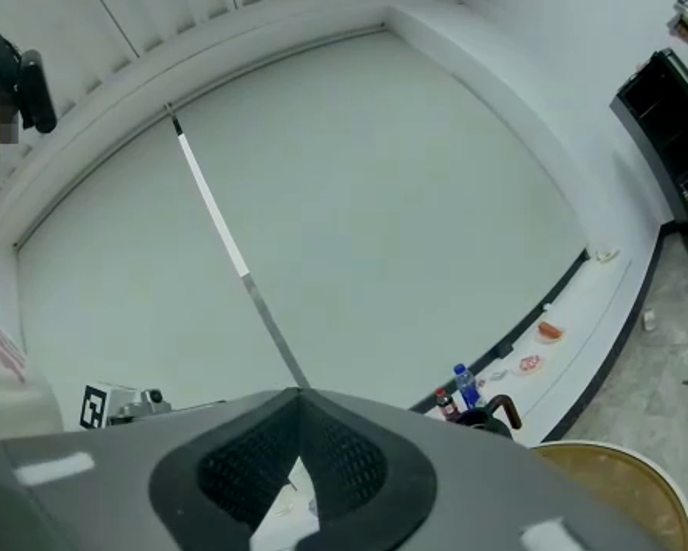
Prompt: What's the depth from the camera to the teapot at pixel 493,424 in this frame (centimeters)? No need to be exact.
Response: 40

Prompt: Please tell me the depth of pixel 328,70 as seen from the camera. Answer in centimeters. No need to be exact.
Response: 120

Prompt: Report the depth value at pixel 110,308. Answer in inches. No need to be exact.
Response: 32

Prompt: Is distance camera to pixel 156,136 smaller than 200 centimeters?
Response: yes

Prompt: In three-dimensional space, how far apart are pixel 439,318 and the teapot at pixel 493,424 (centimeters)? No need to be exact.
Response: 57

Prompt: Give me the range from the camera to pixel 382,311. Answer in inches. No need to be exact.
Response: 37

